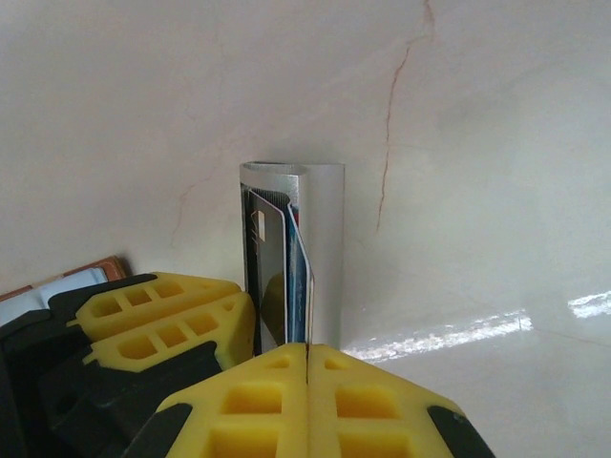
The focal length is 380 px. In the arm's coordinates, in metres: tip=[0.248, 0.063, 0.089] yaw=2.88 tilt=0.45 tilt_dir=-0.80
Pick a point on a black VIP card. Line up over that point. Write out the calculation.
Black VIP card: pixel (268, 262)
Where the gripper would land: (376, 267)
Offset right in the image ~ -0.032 m
Offset up in the image ~ 0.010 m
Image right, in the arm's axes = (cos(yaw), sin(yaw)) = (cos(2.88), sin(2.88)) = (-0.966, 0.259)
Image up, in the arm's axes = (-sin(yaw), cos(yaw)) = (-0.259, -0.966)
Move = offset right * image right + offset up * image up = -0.032 * (-0.966, 0.259) + 0.010 * (-0.259, -0.966) = (0.028, -0.018) m
Target = tip + move = (0.248, 0.063) + (0.028, -0.018) = (0.276, 0.045) m
Distance to move = sqrt(0.028**2 + (-0.018)**2) = 0.033 m
Lined up already (within 0.02 m)? 0.033 >= 0.02, so no
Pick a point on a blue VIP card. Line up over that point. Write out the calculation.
Blue VIP card: pixel (298, 277)
Where the gripper would land: (376, 267)
Offset right in the image ~ -0.015 m
Offset up in the image ~ 0.010 m (as if seen from straight overhead; perspective puts the point's pixel below the landing spot)
Image right, in the arm's axes = (cos(yaw), sin(yaw)) = (cos(2.88), sin(2.88)) = (-0.966, 0.259)
Image up, in the arm's axes = (-sin(yaw), cos(yaw)) = (-0.259, -0.966)
Move = offset right * image right + offset up * image up = -0.015 * (-0.966, 0.259) + 0.010 * (-0.259, -0.966) = (0.012, -0.014) m
Target = tip + move = (0.248, 0.063) + (0.012, -0.014) = (0.260, 0.049) m
Distance to move = sqrt(0.012**2 + (-0.014)**2) = 0.018 m
Lined up already (within 0.02 m)? 0.018 < 0.02, so yes
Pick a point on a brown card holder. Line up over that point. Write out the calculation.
Brown card holder: pixel (108, 266)
Where the gripper would land: (376, 267)
Offset right in the image ~ -0.157 m
Offset up in the image ~ -0.020 m
Image right, in the arm's axes = (cos(yaw), sin(yaw)) = (cos(2.88), sin(2.88)) = (-0.966, 0.259)
Image up, in the arm's axes = (-sin(yaw), cos(yaw)) = (-0.259, -0.966)
Move = offset right * image right + offset up * image up = -0.157 * (-0.966, 0.259) + (-0.020) * (-0.259, -0.966) = (0.157, -0.021) m
Target = tip + move = (0.248, 0.063) + (0.157, -0.021) = (0.405, 0.042) m
Distance to move = sqrt(0.157**2 + (-0.021)**2) = 0.158 m
Lined up already (within 0.02 m)? 0.158 >= 0.02, so no
